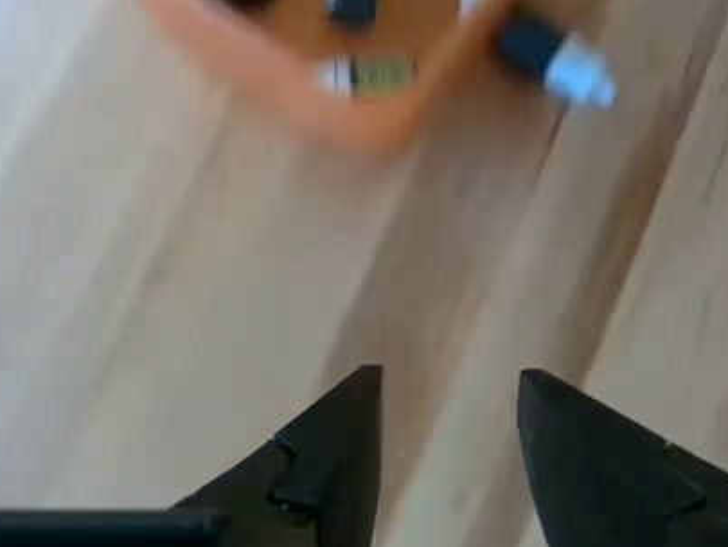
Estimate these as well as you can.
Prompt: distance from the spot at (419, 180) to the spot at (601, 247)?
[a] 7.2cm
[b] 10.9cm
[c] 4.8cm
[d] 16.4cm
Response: [a]

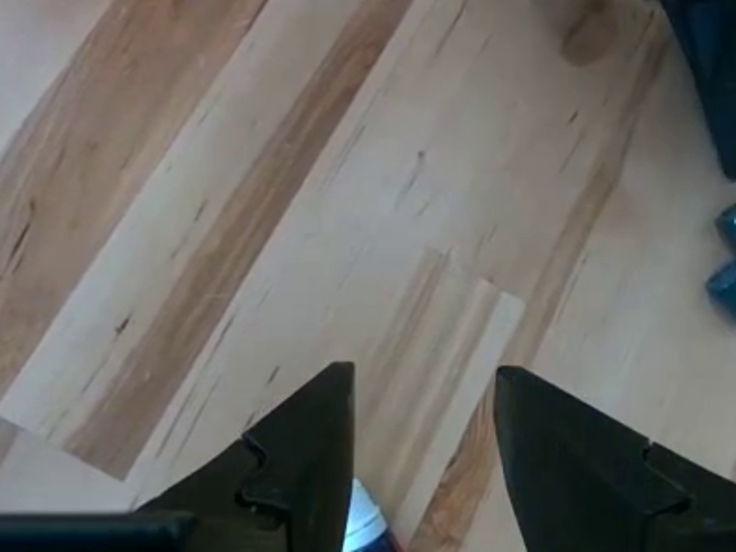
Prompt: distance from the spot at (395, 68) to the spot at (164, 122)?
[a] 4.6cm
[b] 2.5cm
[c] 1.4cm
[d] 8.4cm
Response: [d]

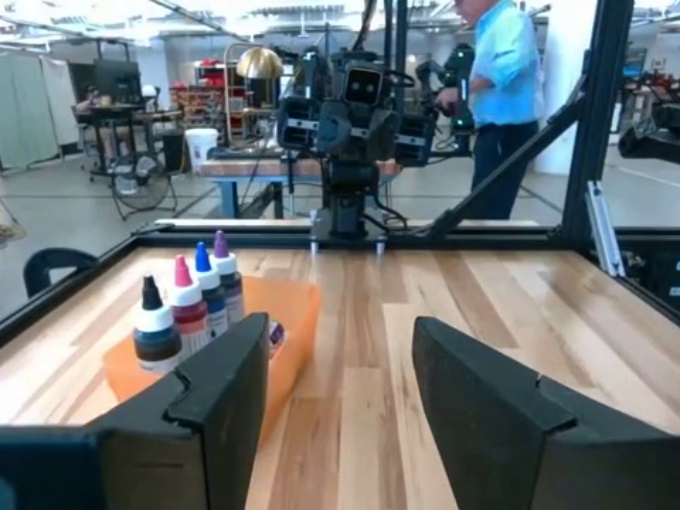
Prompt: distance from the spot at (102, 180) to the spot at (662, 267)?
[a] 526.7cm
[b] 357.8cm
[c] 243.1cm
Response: [a]

